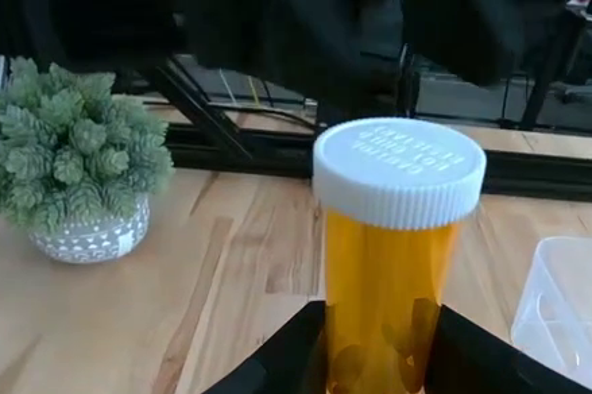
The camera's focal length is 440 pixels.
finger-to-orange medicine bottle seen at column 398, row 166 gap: 5 cm.
